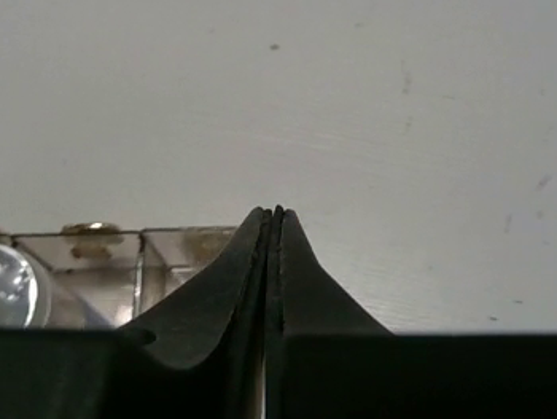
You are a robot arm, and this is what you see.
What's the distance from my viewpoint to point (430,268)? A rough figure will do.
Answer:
0.43 m
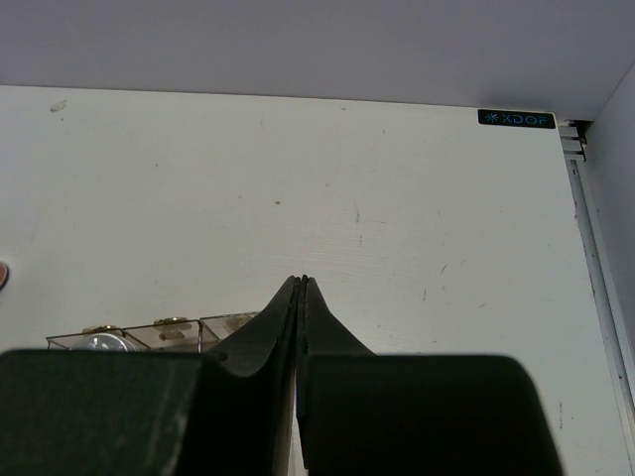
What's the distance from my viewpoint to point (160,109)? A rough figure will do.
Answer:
0.66 m
